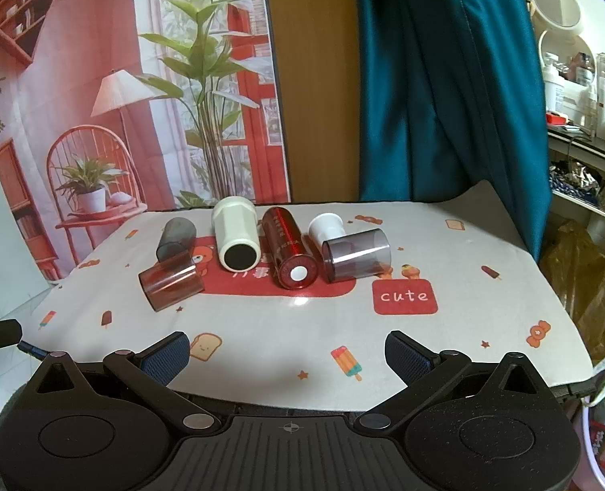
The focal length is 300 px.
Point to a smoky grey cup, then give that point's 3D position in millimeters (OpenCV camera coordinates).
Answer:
(176,237), at (-221, -15, 495)

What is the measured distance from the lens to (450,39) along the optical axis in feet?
1.15

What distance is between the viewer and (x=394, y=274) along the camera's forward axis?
423 millimetres

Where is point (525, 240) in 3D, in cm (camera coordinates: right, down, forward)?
(39.3, -1.6, 42.3)

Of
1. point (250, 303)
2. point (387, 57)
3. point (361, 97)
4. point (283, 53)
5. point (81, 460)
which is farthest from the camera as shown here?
point (283, 53)

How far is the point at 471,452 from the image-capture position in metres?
0.04

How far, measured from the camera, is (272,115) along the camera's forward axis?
0.78m

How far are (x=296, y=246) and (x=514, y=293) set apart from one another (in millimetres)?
328

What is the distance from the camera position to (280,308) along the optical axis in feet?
1.28

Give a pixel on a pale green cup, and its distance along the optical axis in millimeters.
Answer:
(236, 238), 444 millimeters

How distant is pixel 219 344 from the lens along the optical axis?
1.127ft

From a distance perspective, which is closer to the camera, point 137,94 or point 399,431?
point 399,431

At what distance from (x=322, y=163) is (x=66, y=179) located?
0.89m

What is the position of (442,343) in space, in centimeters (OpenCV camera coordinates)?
(16.2, 11.1, 30.6)

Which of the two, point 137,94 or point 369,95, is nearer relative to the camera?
point 369,95

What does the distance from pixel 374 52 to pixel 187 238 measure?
494 mm

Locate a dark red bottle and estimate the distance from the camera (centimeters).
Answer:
[289, 253], 41.0 centimeters

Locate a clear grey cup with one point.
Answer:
(357,254)

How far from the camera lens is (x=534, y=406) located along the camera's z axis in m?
0.05

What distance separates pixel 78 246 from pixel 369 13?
1.22 m

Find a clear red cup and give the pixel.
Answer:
(170, 280)

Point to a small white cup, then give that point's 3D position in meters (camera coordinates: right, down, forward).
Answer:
[326,228], at (0.037, -0.026, 0.468)

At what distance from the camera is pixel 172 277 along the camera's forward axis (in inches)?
15.79
